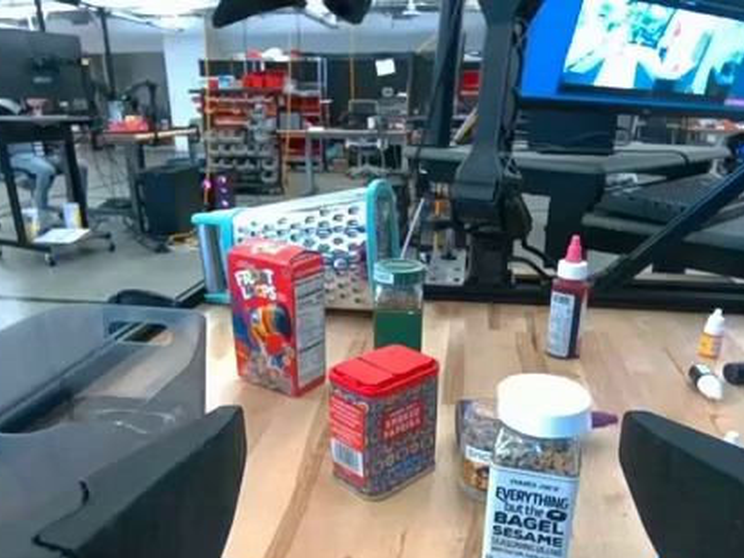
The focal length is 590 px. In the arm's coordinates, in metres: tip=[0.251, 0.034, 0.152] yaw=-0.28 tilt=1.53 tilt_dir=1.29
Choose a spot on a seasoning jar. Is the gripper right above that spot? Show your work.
Seasoning jar: pixel (544, 403)
Where the gripper would land: below the image
Gap right in the image ≈ 0.072 m
Gap up in the image ≈ 0.169 m
Image right, in the arm's axes = (cos(yaw), sin(yaw)) = (cos(-0.28), sin(-0.28)) = (0.961, -0.276)
Image up, in the arm's axes = (-sin(yaw), cos(yaw)) = (0.276, 0.961)
Move = gap right × image right + gap up × image up = 0.072 × (0.961, -0.276) + 0.169 × (0.276, 0.961) = (0.116, 0.143) m
Goal = tip + move = (0.251, 0.034) + (0.116, 0.143) = (0.367, 0.177) m
Distance to move = √(0.116² + 0.143²) = 0.184 m
Lined up (within 0.02 m)? 0.184 ≥ 0.02, so no
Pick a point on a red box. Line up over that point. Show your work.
Red box: pixel (275, 268)
Where the gripper would land: below the image
Gap right in the image ≈ -0.102 m
Gap up in the image ≈ 0.384 m
Image right, in the arm's axes = (cos(yaw), sin(yaw)) = (cos(-0.28), sin(-0.28)) = (0.961, -0.276)
Image up, in the arm's axes = (-sin(yaw), cos(yaw)) = (0.276, 0.961)
Move = gap right × image right + gap up × image up = -0.102 × (0.961, -0.276) + 0.384 × (0.276, 0.961) = (0.008, 0.397) m
Goal = tip + move = (0.251, 0.034) + (0.008, 0.397) = (0.259, 0.431) m
Distance to move = √(0.008² + 0.397²) = 0.397 m
Lined up before the move (within 0.02 m)? 0.397 ≥ 0.02, so no
